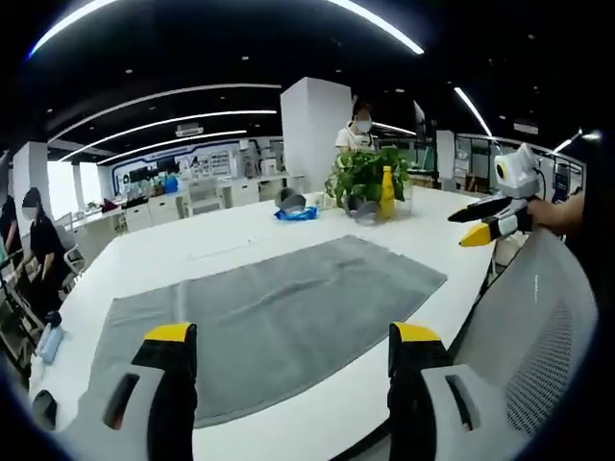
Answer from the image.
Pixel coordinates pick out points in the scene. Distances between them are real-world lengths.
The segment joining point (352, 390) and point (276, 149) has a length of 6.04 m.
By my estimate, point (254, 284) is 0.40 m from the camera.
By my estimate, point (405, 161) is 0.78 m from the camera.
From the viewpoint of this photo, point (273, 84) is 3.26 m away.
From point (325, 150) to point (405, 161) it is 2.84 m.
